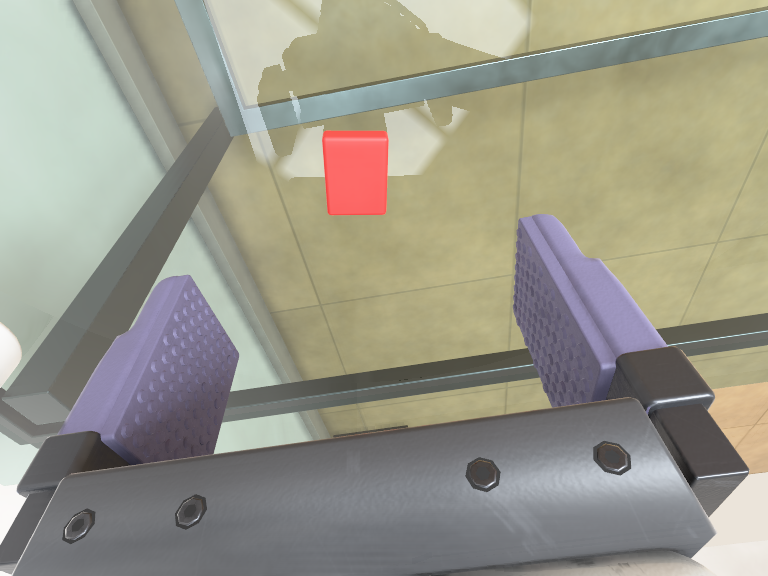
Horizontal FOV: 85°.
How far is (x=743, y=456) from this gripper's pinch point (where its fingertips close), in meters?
2.961

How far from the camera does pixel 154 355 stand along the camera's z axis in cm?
10.0

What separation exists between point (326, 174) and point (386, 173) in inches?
1.04

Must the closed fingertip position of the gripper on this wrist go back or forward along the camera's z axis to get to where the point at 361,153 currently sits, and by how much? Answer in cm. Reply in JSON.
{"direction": "forward", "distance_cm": 4.7}

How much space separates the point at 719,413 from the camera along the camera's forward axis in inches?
74.67

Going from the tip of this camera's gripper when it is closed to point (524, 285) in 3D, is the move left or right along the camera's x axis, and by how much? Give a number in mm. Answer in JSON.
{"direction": "right", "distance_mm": 46}

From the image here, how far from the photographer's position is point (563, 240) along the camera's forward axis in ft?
0.340

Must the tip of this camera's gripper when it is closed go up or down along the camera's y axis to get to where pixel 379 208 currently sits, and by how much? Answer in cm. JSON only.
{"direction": "up", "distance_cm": 3.9}

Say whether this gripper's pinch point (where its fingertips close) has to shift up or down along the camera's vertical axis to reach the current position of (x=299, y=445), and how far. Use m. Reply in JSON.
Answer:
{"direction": "down", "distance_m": 0.023}

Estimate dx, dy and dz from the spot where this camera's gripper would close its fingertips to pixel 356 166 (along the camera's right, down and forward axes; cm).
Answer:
(-0.5, -5.5, 5.1)

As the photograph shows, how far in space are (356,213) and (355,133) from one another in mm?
37

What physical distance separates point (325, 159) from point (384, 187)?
29 mm

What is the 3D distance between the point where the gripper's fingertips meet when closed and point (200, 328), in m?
0.049

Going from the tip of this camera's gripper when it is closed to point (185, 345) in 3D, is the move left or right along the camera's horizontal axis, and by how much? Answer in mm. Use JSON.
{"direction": "left", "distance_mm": 47}

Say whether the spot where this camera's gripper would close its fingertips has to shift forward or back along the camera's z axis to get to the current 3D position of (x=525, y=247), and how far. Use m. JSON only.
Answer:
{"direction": "back", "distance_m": 0.019}

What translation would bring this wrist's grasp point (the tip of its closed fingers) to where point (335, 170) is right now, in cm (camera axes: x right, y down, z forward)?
(-1.4, -5.3, 5.1)

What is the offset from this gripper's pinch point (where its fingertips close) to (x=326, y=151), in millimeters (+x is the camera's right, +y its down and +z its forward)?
(-18, -60, 45)

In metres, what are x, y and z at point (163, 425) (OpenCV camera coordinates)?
(-0.052, 0.033, 0.099)

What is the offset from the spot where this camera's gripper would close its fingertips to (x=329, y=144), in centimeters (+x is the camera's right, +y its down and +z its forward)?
(-1.6, -6.2, 4.3)

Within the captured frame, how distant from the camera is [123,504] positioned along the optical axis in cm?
6.4
